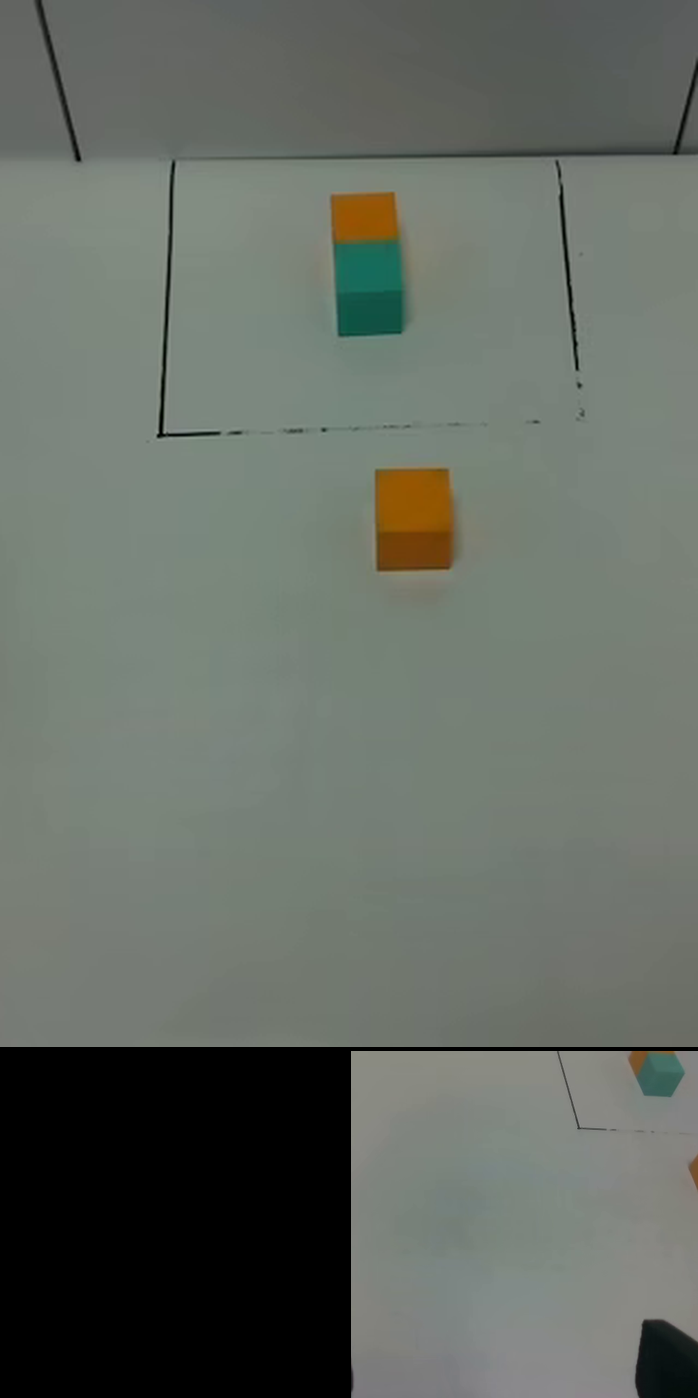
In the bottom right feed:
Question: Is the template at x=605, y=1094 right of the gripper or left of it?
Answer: Right

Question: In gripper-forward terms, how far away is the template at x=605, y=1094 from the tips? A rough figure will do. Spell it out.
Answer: Four hundred eleven millimetres

